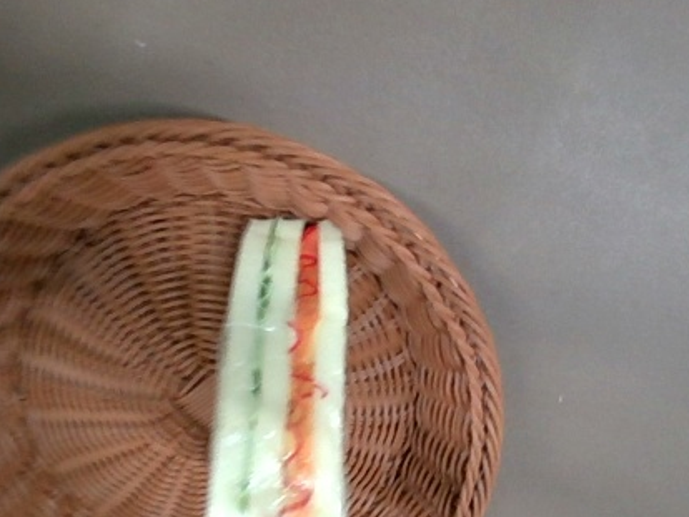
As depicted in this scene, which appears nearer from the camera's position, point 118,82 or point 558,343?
point 118,82

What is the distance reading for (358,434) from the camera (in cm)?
34.2

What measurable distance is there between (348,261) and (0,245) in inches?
6.34

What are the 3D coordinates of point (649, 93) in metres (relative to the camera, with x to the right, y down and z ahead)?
(0.146, -0.078, 0.316)

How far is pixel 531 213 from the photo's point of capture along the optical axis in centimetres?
33.0

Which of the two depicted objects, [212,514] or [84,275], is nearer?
[212,514]

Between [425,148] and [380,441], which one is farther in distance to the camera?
[380,441]

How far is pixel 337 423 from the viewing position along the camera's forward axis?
0.25 metres

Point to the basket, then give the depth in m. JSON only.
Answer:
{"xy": [9, 408], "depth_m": 0.342}

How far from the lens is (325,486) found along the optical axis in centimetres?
23.8

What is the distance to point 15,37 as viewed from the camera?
12.36 inches

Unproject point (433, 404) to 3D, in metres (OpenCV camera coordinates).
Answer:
(0.046, 0.076, 0.328)

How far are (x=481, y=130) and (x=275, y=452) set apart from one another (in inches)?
7.22

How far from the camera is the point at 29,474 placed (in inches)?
13.61

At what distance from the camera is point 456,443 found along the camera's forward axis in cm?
31.3

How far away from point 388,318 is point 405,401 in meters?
0.05

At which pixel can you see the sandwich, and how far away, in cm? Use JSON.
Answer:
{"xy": [280, 391], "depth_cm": 25.5}

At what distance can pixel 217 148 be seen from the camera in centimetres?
27.0

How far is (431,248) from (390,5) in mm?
117
